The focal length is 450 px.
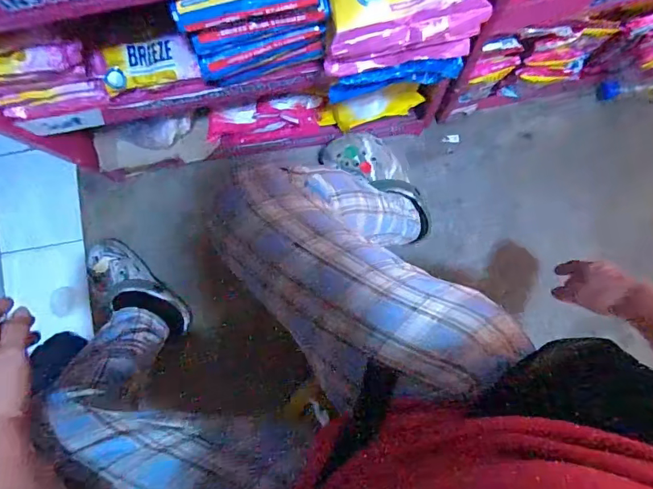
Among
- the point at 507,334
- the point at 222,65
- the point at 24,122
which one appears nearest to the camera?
the point at 507,334

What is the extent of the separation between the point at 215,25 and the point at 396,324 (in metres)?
0.338

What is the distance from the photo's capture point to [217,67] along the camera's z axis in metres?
0.511

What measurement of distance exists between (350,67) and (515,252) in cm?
48.2

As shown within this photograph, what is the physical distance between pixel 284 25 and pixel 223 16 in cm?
7.0

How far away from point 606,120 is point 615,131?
0.025 meters

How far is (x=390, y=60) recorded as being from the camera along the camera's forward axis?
0.501 m

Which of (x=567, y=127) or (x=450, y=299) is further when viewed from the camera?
(x=567, y=127)

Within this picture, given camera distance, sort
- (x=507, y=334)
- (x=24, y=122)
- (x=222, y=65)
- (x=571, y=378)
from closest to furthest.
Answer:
(x=571, y=378) < (x=507, y=334) < (x=222, y=65) < (x=24, y=122)

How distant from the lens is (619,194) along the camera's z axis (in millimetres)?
792

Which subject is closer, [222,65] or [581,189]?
[222,65]

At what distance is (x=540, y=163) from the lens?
0.802 meters

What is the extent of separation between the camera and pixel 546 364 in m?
0.361

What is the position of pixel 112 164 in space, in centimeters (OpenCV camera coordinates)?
(-38.4, -14.3, 80.1)

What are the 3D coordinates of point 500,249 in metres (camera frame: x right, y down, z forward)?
(0.313, 0.009, 0.805)

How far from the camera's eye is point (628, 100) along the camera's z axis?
0.783 meters

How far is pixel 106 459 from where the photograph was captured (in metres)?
0.400

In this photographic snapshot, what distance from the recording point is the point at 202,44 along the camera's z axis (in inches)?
18.57

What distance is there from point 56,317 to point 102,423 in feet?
1.650

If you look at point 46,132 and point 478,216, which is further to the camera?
point 478,216

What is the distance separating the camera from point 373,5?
17.43 inches

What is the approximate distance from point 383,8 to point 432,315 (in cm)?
30.4

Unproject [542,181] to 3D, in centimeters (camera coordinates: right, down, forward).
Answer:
(39.0, -11.4, 80.4)
